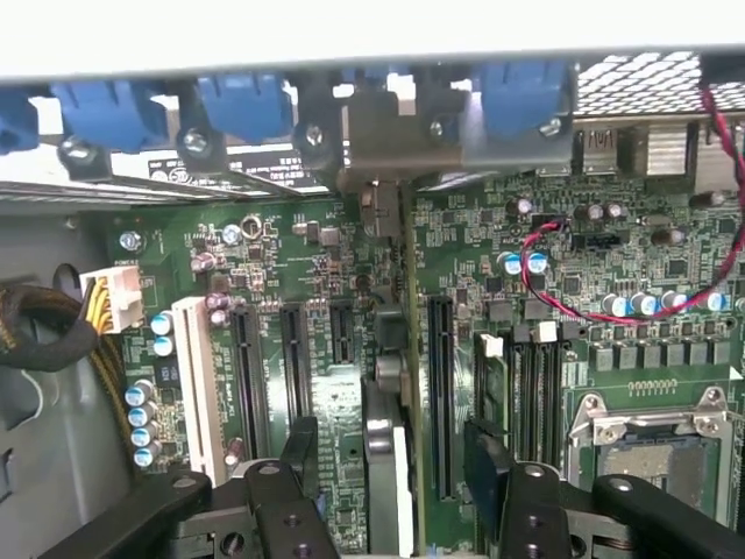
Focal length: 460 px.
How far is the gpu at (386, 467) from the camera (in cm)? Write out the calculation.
True size ≈ 1.1 cm
Edge pixels: (366, 468), (407, 466)
Size in the image = sqrt((407 - 366)^2 + (468 - 466)^2) = 41 px
Distance from the camera = focal length * true size / size in the image = 460 * 1.1 / 41 = 12.3 cm
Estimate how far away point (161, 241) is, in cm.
18.8
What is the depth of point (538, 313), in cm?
19.1
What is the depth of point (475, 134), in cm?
7.8
